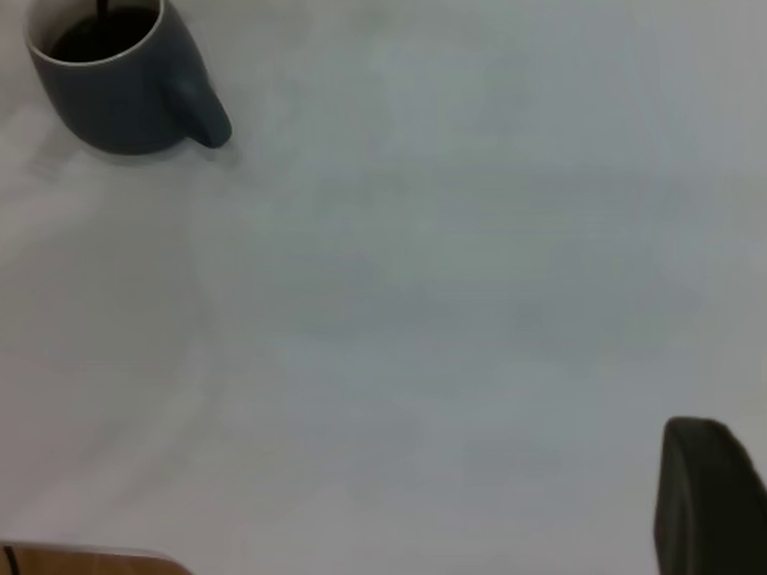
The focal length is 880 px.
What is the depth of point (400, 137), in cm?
64.8
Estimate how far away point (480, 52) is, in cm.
68.9
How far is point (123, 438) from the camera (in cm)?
53.7
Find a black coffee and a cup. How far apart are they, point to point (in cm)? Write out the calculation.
Black coffee: pixel (96, 39), depth ≈ 60.0 cm
Cup: pixel (140, 100), depth ≈ 57.1 cm
Offset across the image ≈ 6.0 cm
Depth offset = 60.0 − 57.1 = 2.9 cm
Straight-line distance = √(offset across the image² + depth offset²) = √(6.0² + 2.9²) = 6.7 cm
